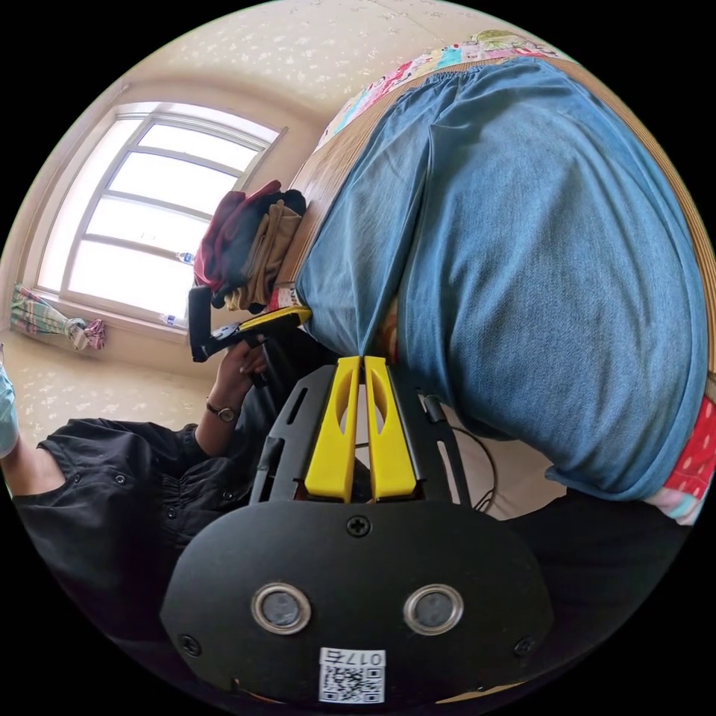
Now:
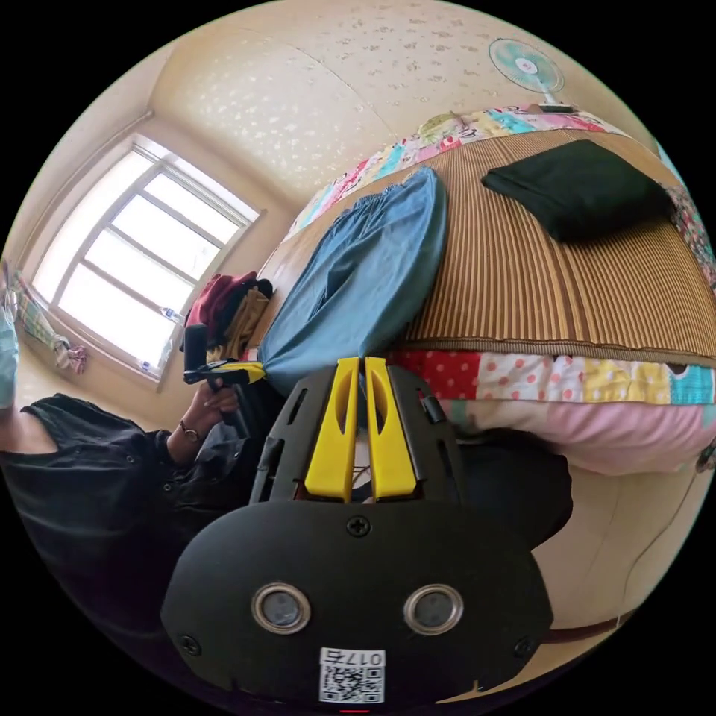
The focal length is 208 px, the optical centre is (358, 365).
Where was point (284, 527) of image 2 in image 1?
on the gripper
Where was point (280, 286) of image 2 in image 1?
[316, 197]
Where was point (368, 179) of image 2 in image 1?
[423, 71]
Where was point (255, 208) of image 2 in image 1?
[273, 127]
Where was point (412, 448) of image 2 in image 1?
on the gripper
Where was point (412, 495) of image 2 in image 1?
on the gripper
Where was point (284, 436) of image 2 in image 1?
on the gripper
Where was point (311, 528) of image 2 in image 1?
on the gripper
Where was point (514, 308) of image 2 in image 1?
out of view
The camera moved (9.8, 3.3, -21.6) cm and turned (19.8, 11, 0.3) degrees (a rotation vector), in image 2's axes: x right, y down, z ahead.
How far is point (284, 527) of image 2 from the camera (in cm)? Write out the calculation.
In image 1: it moves with the camera, so can't triangulate
Depth ≈ 4.3 cm
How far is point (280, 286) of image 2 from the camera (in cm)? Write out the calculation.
In image 1: (316, 197)
Lens distortion: too large to triangulate
Depth ≈ 76.6 cm
